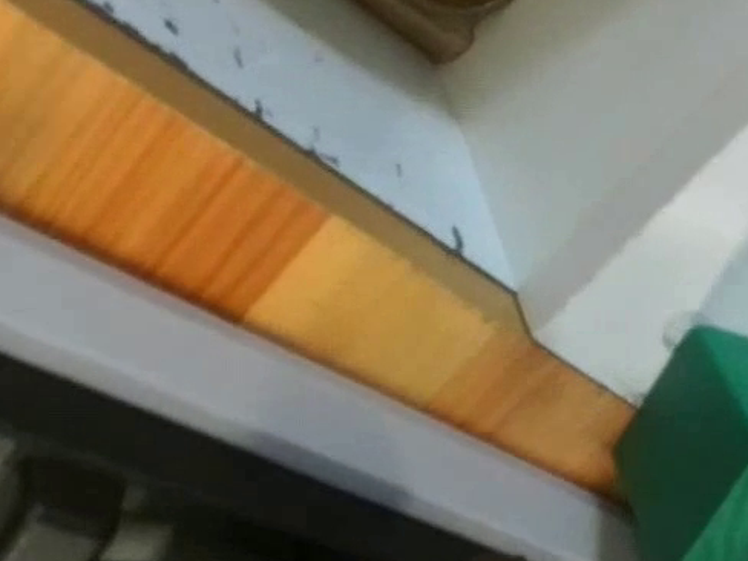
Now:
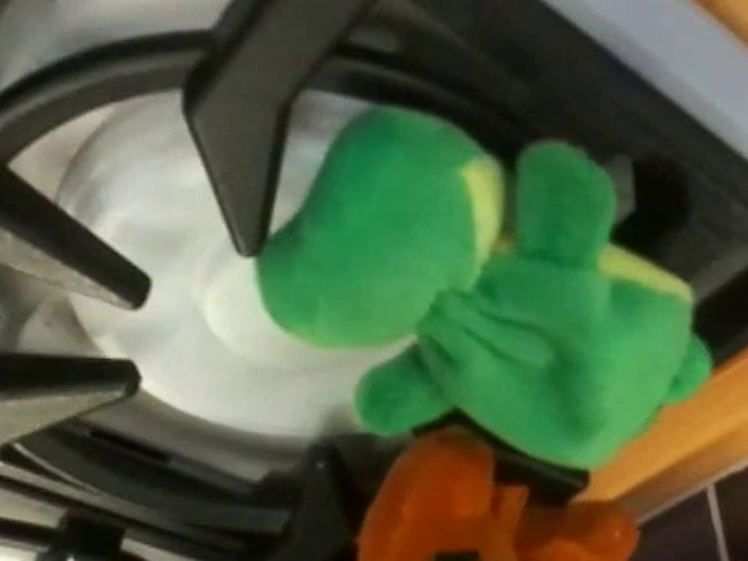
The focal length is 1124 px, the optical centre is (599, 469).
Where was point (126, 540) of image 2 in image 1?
out of view
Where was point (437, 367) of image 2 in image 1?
out of view
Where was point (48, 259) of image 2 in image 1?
out of view
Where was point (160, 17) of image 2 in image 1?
out of view
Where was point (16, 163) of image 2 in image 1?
out of view
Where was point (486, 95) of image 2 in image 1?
out of view
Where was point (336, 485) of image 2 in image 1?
out of view
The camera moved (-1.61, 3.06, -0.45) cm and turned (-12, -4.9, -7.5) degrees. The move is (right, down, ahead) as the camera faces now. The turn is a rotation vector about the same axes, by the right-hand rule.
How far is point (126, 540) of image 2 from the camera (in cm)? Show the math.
Match in image 1: out of view, so can't triangulate
Depth ≈ 23.9 cm
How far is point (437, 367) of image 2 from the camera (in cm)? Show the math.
Match in image 1: out of view, so can't triangulate
Depth ≈ 16.0 cm
